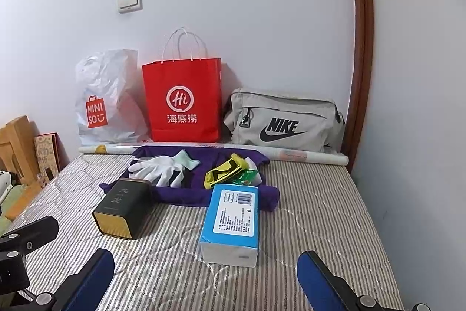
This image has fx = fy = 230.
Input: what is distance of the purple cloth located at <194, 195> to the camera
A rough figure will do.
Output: 48 centimetres
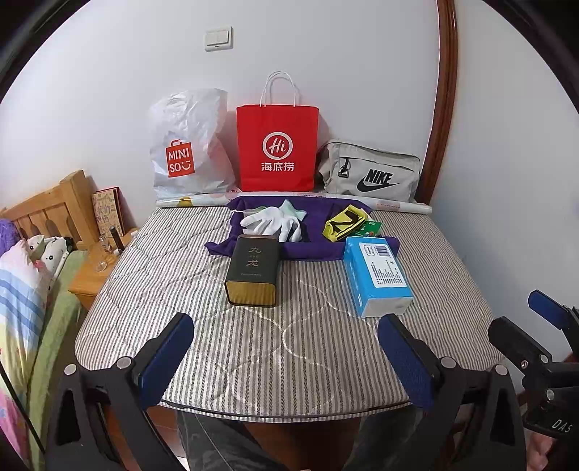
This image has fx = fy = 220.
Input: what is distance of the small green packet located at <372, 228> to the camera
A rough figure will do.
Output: 46 centimetres
